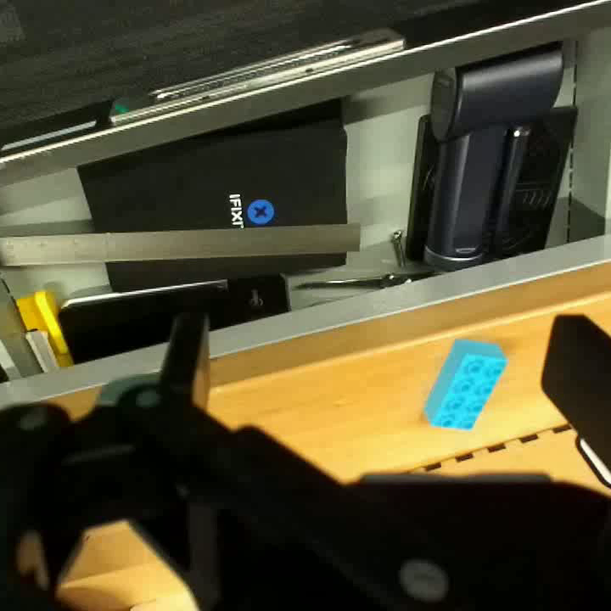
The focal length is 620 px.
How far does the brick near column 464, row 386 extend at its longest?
I'd say 7.3 cm.
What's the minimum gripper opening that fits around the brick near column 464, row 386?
Best guess: 4.0 cm.
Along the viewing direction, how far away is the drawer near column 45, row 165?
Roughly 44.9 cm.
